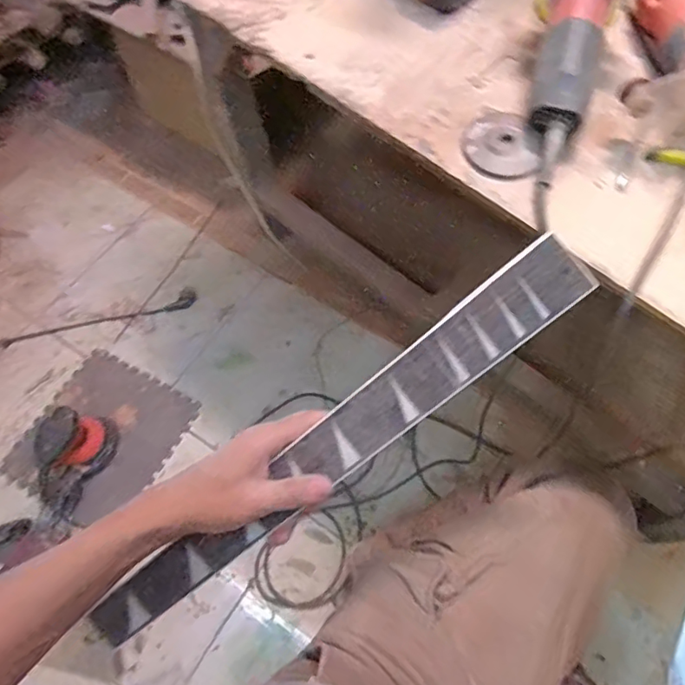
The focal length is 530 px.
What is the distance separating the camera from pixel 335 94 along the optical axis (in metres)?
0.577

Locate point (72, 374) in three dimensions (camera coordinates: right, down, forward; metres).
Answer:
(-0.588, 0.062, 1.270)

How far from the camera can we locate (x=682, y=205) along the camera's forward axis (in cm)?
46.3

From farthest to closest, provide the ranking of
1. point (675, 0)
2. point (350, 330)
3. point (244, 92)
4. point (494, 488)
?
point (350, 330), point (244, 92), point (494, 488), point (675, 0)

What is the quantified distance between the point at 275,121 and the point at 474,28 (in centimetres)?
58.5

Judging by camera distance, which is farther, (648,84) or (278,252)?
(278,252)

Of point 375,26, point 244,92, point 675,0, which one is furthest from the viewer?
point 244,92

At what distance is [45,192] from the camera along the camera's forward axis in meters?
1.471

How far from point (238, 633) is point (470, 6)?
1097 mm

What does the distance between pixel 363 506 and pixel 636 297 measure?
77.4cm

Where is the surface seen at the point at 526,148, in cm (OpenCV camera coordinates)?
(19.2, -20.2, 51.9)

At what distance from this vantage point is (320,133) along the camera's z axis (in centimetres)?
112.6

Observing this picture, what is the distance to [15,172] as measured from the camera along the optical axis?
1497mm

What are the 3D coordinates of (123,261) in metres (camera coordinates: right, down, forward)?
(-0.532, -0.207, 1.377)

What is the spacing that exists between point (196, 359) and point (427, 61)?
870mm

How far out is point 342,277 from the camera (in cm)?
123.2

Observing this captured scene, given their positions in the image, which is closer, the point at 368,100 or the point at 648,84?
the point at 648,84

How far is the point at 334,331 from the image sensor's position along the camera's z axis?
1224 mm

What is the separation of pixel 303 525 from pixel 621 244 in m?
0.836

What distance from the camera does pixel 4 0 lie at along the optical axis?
1358 mm

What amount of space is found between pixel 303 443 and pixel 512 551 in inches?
9.58

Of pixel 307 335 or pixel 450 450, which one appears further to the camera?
pixel 307 335

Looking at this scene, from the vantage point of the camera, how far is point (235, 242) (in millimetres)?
1344
